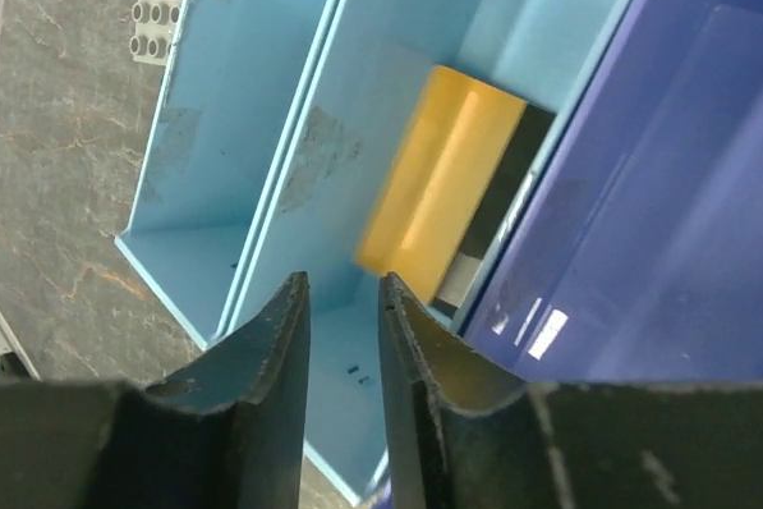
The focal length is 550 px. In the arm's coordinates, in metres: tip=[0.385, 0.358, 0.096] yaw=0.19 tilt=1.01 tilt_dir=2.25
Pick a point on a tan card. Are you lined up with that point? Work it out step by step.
Tan card: at (440, 184)
Where the gripper would land if lowered straight down: (464, 258)
Offset right in the picture ≈ -0.009 m
Offset up in the picture ≈ 0.027 m
Picture right, in the arm's axes = (cos(yaw), sin(yaw)) = (cos(0.19), sin(0.19)) = (0.982, 0.189)
Picture up, in the arm's axes = (-sin(yaw), cos(yaw)) = (-0.189, 0.982)
Move = offset right * picture right + offset up * picture up = -0.009 * (0.982, 0.189) + 0.027 * (-0.189, 0.982) = (-0.014, 0.025) m
New position = tip + move = (0.385, 0.358) + (-0.014, 0.025) = (0.371, 0.383) m
Length of the move = sqrt((-0.014)^2 + 0.025^2) = 0.029 m
Lined up (within 0.02 m)? 0.029 >= 0.02, so no
